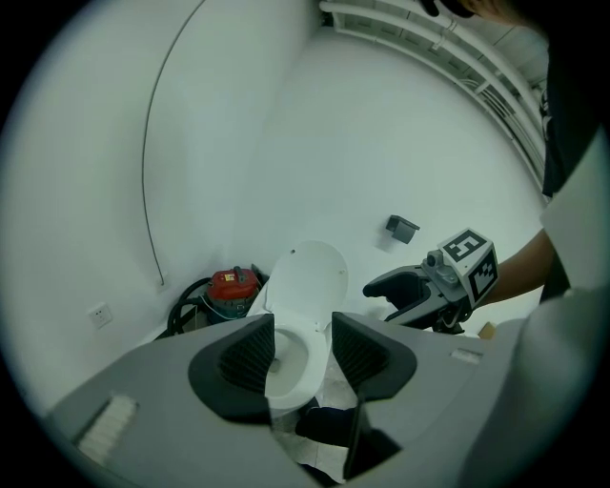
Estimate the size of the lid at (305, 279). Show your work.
Physical span ≈ 35.9 cm
Edges: (274, 267), (345, 295)
Apparent span = √((345 - 274)² + (295 - 267)²) = 76 px
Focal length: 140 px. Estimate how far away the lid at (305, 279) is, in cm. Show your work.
Depth = focal length × physical span / apparent span = 140 × 35.9 / 76 = 66.1 cm
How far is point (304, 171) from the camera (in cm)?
86.7
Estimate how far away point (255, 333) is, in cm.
7.7
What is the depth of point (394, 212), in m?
0.85
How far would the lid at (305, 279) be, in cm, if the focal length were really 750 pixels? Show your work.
Depth = focal length × physical span / apparent span = 750 × 35.9 / 76 = 354.3 cm
